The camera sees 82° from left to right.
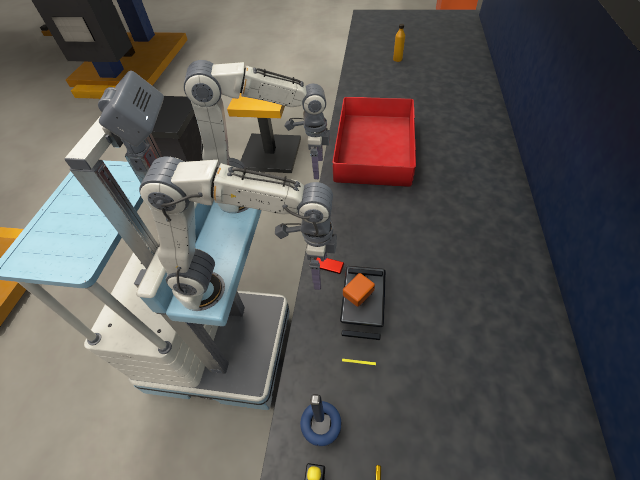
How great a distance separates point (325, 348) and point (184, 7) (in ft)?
18.742

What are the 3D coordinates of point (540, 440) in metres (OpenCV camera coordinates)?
(0.582, 0.529, 0.969)

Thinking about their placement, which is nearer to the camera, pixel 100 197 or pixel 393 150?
pixel 100 197

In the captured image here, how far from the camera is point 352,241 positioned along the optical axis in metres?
1.403

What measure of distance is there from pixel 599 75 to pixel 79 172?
145.5cm

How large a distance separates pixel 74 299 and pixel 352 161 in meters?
1.952

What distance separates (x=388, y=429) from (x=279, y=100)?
37.08 inches

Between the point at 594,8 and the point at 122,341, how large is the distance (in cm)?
202.5

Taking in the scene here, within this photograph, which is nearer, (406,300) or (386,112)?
(406,300)

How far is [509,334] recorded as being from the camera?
1149 mm

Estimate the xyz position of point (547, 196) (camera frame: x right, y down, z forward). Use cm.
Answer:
(84.8, -16.2, 136.9)

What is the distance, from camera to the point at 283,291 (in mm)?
2272

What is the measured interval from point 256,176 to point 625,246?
942mm

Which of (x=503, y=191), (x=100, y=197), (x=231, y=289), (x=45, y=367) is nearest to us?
(x=100, y=197)

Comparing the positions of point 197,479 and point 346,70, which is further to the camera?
point 346,70

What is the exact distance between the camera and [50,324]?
221.3cm

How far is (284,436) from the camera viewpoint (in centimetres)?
100.5

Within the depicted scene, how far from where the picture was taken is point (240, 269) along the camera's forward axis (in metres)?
1.138

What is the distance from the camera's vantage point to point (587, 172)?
1.128 meters

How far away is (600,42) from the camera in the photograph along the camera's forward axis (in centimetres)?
111.4

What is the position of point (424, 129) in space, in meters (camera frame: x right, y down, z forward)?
(0.513, -0.542, 1.803)

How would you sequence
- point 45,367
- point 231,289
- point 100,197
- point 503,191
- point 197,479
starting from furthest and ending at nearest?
point 45,367, point 197,479, point 503,191, point 231,289, point 100,197

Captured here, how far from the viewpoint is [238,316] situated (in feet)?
6.360
